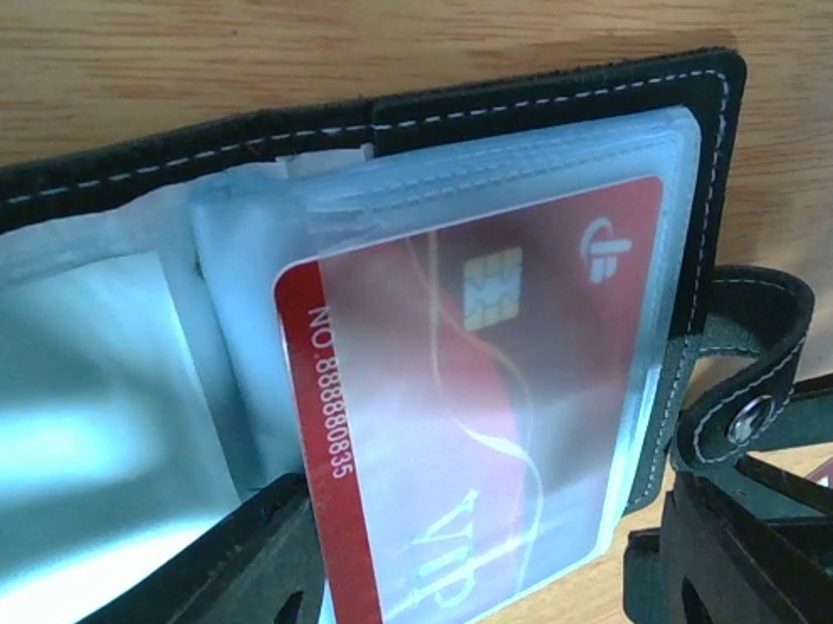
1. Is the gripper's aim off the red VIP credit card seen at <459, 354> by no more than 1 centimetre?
no
